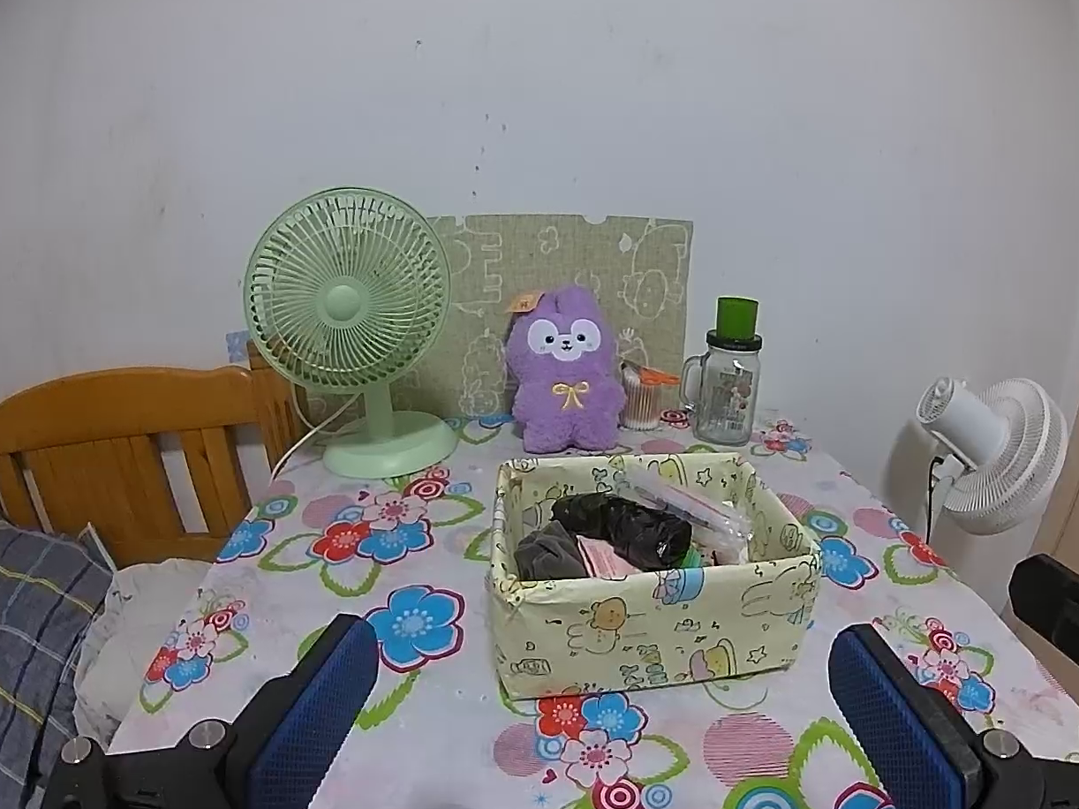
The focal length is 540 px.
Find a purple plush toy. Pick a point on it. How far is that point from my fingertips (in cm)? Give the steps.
Where the fingertips would meet: at (599, 606), depth: about 13.1 cm
Purple plush toy: at (562, 343), depth: about 65.6 cm
Forward = object depth - fingertip depth = 65.6 - 13.1 = 52.5 cm
Right of the fingertips: about -4.6 cm
Down from the fingertips: about -18.4 cm
Distance = sqrt(forward^2 + right^2 + down^2) = sqrt(52.5^2 + (-4.6)^2 + (-18.4)^2) = 55.8 cm
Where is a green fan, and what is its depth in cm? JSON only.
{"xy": [347, 275], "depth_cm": 45.1}
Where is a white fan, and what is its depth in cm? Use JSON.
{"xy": [1004, 434], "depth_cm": 71.8}
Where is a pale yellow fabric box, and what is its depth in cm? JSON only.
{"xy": [681, 626], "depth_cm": 30.4}
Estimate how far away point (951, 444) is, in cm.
75.9
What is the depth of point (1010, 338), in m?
0.876
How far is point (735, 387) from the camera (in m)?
0.669
